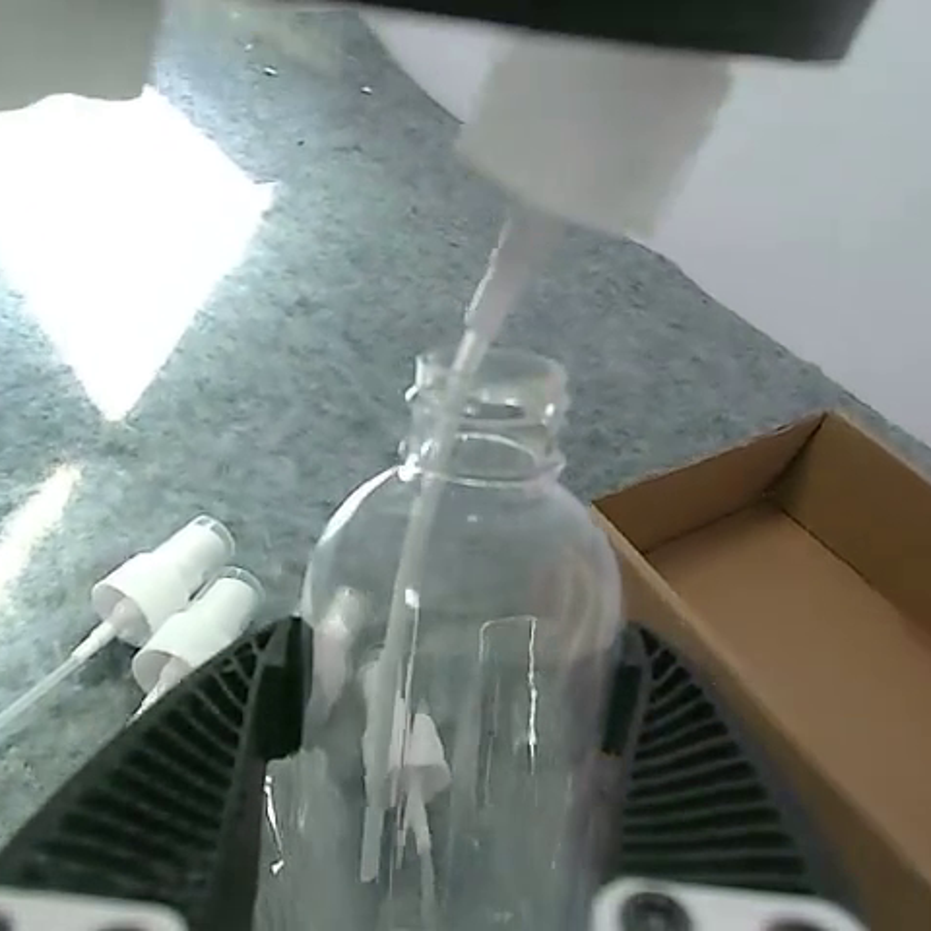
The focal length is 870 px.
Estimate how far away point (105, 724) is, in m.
0.229
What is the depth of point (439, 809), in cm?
11.9
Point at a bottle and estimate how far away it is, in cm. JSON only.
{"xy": [464, 834], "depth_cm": 12.0}
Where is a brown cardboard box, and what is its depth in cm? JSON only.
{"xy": [846, 602], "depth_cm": 32.7}
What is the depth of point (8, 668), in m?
0.233
